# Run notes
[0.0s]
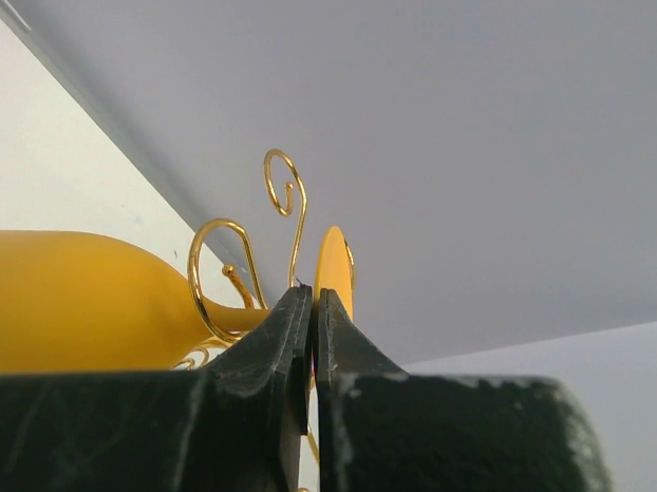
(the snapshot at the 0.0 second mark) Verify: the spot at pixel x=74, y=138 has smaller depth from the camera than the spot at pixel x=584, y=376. Yes.
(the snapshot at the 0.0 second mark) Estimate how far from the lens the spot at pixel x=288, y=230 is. 77.0 cm.
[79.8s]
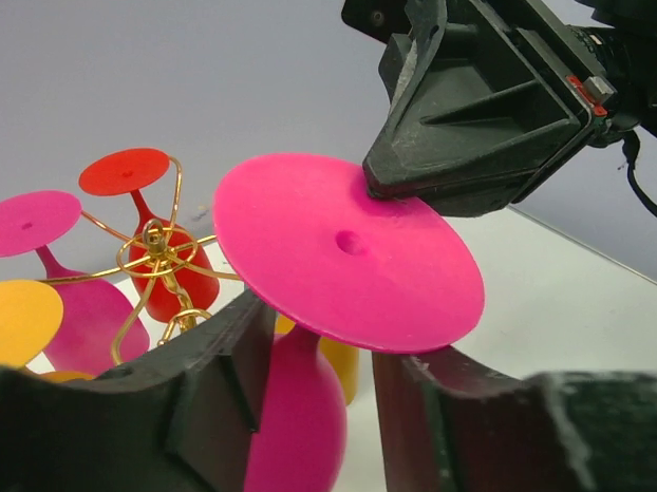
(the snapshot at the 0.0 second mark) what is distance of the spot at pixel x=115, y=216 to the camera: 57.5 cm.
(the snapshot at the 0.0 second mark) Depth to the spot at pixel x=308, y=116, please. 60.1 cm.
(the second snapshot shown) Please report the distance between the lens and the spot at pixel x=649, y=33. 18.9 cm.
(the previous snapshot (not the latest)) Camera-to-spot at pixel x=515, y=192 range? 67.6 cm.
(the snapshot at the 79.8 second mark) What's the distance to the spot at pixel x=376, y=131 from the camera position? 98.8 cm.
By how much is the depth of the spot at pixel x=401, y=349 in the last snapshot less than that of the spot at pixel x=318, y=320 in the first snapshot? 2.5 cm.
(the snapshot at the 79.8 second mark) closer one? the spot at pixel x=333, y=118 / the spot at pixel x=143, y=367 The spot at pixel x=143, y=367.
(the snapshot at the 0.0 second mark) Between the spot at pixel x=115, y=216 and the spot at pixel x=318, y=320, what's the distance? 55.2 cm.
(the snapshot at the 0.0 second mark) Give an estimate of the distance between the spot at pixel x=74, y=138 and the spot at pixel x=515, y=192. 66.0 cm.
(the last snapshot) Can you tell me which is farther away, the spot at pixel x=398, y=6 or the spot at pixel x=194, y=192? The spot at pixel x=194, y=192.
